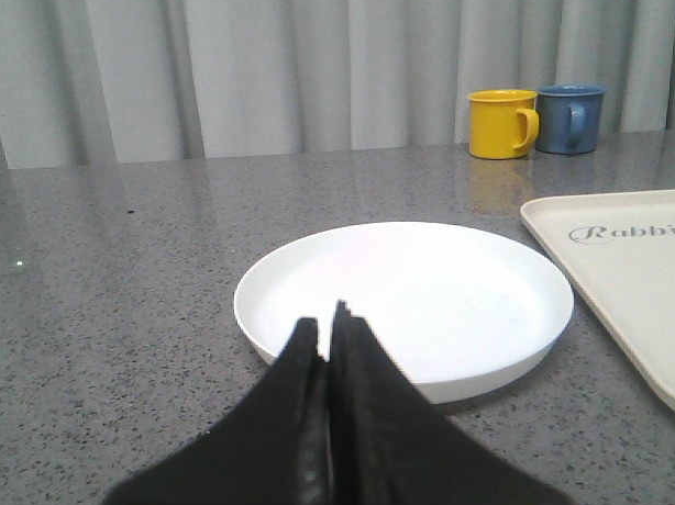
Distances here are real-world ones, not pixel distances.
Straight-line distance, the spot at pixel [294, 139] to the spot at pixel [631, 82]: 43.7 cm.
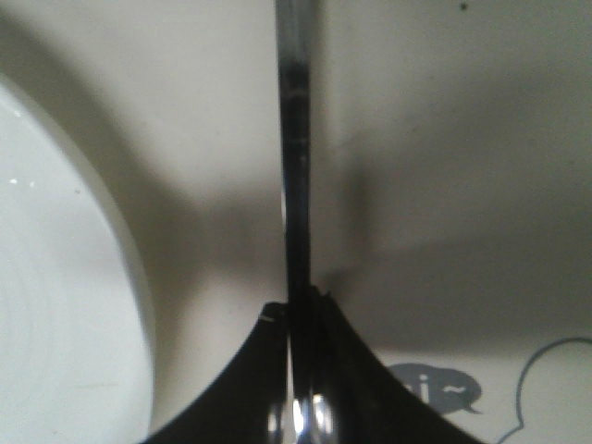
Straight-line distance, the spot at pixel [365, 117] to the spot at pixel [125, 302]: 8.2 cm.
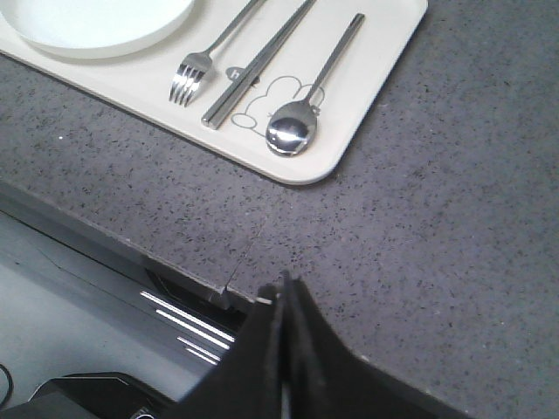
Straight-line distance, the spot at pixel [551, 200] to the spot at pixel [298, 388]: 31.2 cm.
